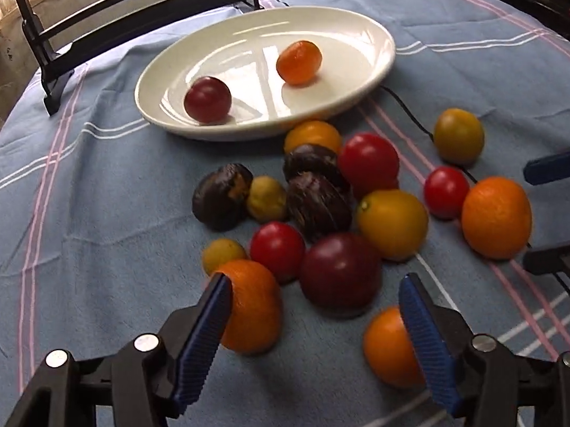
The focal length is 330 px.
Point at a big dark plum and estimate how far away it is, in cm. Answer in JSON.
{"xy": [341, 271], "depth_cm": 14.1}
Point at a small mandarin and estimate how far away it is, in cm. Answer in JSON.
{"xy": [299, 62], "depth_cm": 26.4}
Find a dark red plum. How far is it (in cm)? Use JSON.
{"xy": [209, 100], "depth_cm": 23.7}
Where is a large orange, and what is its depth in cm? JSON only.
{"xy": [497, 217], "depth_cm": 14.7}
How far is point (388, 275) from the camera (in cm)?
17.1
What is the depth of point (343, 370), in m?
0.139
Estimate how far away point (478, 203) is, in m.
0.156
